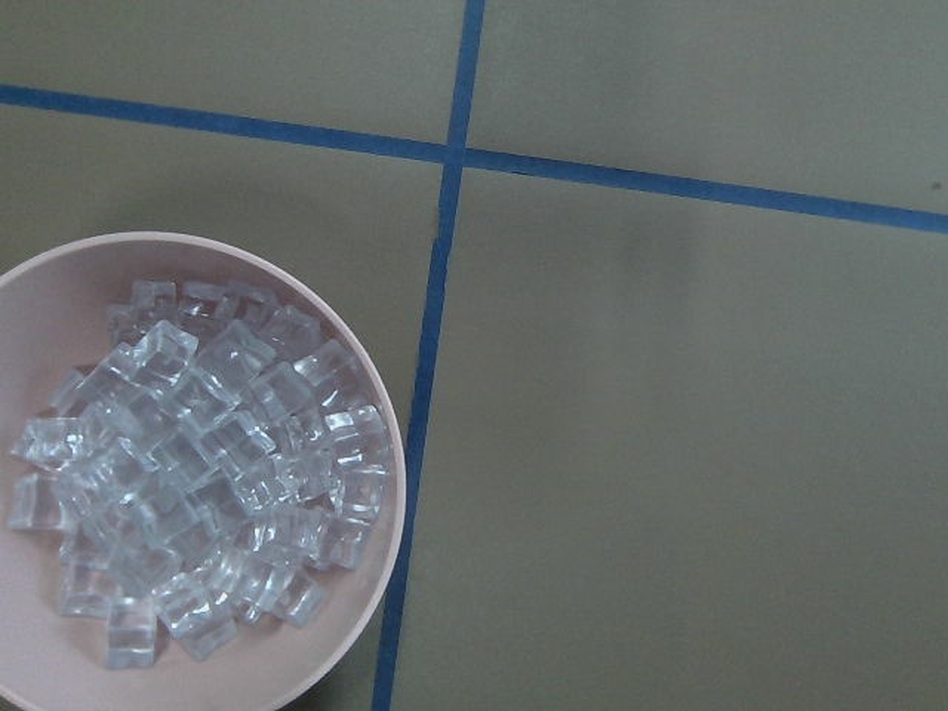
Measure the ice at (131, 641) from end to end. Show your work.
Actual span ≈ 3.0 cm
Opposite edges: (131, 597), (131, 667)
Apparent span = 667 - 597 = 70 px
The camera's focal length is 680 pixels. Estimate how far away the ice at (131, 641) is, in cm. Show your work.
Depth = focal length * actual span / apparent span = 680 * 3.0 / 70 = 29.1 cm
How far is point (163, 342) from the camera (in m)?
0.311
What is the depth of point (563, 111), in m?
0.366
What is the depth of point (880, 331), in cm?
37.2
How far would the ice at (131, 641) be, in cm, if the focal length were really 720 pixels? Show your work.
Depth = focal length * actual span / apparent span = 720 * 3.0 / 70 = 30.9 cm
